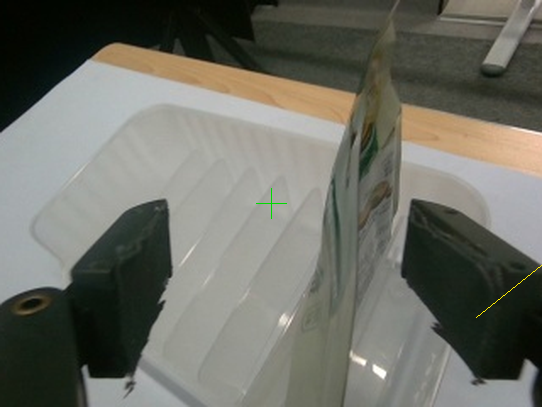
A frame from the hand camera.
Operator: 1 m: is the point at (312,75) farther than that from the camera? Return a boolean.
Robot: True
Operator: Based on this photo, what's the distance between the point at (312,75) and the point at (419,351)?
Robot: The segment joining the point at (312,75) and the point at (419,351) has a length of 1.356 m.
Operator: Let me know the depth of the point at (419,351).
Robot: Relative to the camera, the point at (419,351) sits at a depth of 0.221 m.
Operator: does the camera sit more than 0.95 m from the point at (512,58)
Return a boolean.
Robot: True
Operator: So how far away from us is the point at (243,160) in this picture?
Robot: By my estimate, the point at (243,160) is 0.259 m from the camera.
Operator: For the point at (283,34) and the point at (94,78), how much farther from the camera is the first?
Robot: The depth of the point at (283,34) exceeds that of the point at (94,78) by 1.140 m.
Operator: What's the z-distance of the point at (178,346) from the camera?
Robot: The camera is separated from the point at (178,346) by 0.220 m.
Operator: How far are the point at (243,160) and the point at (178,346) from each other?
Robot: Measured point to point, the point at (243,160) and the point at (178,346) are 0.129 m apart.
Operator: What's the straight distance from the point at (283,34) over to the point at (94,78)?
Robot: As the crow flies, the point at (283,34) to the point at (94,78) is 1.313 m.
